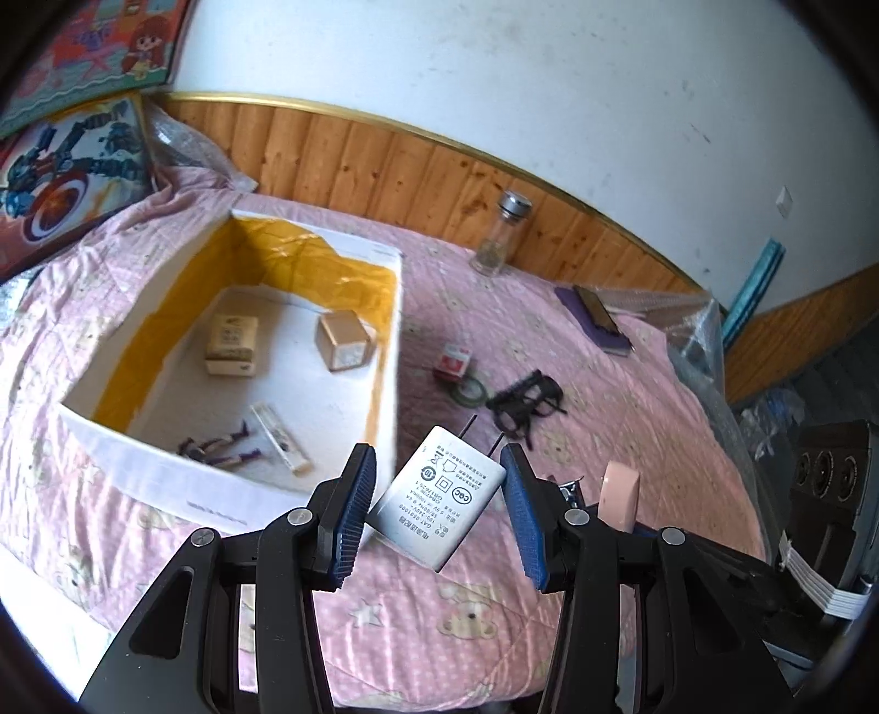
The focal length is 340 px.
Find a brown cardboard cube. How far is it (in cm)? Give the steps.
Position in the image: (341, 339)
Edge pixels: (328, 312), (356, 367)
Size in the image = sqrt((356 - 328)^2 + (367 - 312)^2) = 62 px
Actual size ≈ 6.9 cm
Distance = focal length * actual size / size in the image = 340 * 6.9 / 62 = 37.8 cm
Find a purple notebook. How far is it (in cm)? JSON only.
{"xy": [610, 341], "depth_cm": 69.8}
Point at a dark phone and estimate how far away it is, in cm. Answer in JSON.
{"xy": [598, 310], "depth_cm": 77.2}
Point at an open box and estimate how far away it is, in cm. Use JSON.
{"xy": [384, 257], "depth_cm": 38.2}
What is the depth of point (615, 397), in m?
0.565
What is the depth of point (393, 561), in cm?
25.1
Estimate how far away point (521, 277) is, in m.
0.763
